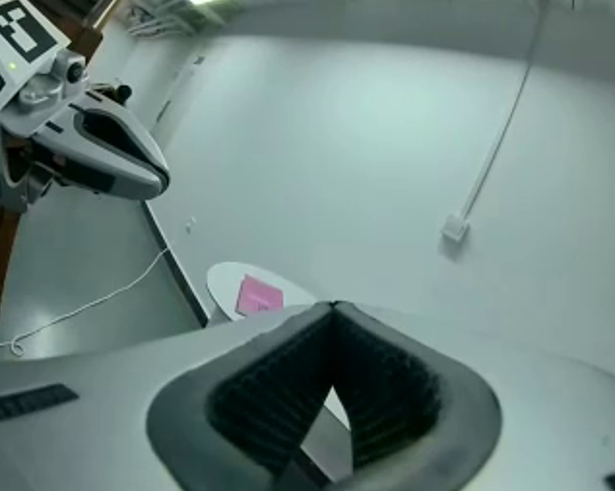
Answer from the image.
(1) What distance is there between point <423, 70> and point <82, 92>? I need it in cm. Number only.
Solution: 149.2
(2) what depth is point <581, 72> at
I need it in cm. Number only.
Solution: 74.7
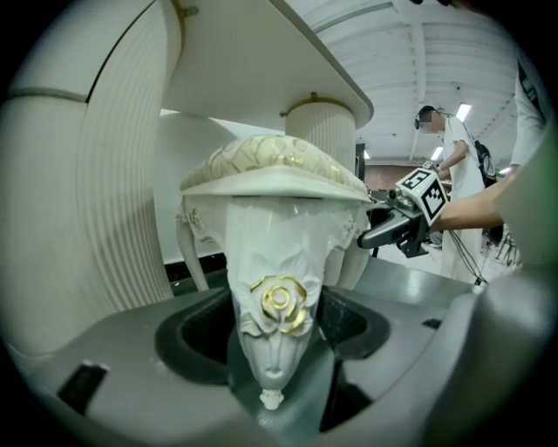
(3) What distance is there between point <266, 115> and point <376, 141>? I need it in cm. Number only.
Solution: 486.3
(4) what depth is point <188, 162> at
I need it in cm. Number only.
Solution: 46.7
